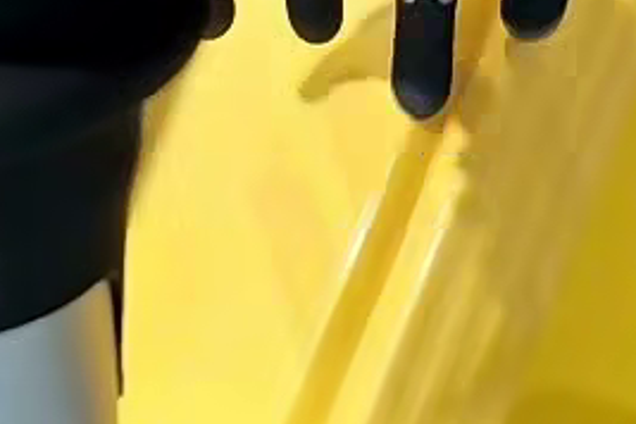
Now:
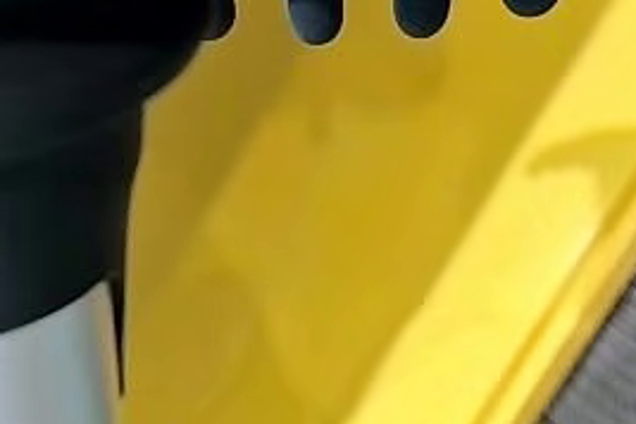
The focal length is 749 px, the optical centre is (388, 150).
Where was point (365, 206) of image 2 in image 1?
[578, 348]
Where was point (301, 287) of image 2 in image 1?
out of view
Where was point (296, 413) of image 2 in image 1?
out of view
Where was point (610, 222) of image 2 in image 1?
out of view
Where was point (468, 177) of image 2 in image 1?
out of view
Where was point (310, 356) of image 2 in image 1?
out of view
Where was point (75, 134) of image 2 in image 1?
on the gripper
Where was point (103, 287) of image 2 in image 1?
on the gripper
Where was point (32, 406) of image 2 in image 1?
on the gripper
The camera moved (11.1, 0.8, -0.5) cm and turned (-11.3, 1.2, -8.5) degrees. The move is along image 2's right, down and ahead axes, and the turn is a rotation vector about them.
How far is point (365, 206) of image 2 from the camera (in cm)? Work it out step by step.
Same point in image 1: (578, 348)
Lens distortion: small
Corrected for the turn = (578, 348) rotated by (11.3, -1.2, 8.5) degrees = (536, 219)
Disparity in x = 536 - 365 = 171 px
Pixels from centre = 536 - 388 = 148 px
Depth = (focal length * move right - pixels from centre * move ahead) / disparity = (749 * 11.1 - 148 * (-0.5)) / 171 = (8313.9 - (-74)) / 171 = 8387.9 / 171 = 49.1 cm
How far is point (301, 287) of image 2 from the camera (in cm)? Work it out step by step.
Same point in image 1: out of view, so can't triangulate
Depth by eye ~ 50.7 cm
